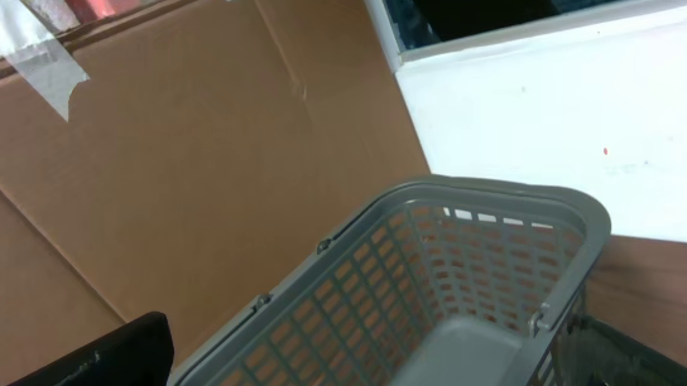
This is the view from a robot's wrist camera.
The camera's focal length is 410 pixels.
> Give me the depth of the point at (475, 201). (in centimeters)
about 49.1 cm
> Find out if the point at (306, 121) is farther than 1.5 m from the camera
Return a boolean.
false
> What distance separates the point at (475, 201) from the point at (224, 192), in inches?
about 12.9 in
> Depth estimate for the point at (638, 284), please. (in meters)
about 0.598 m
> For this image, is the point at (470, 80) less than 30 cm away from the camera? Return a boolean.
false
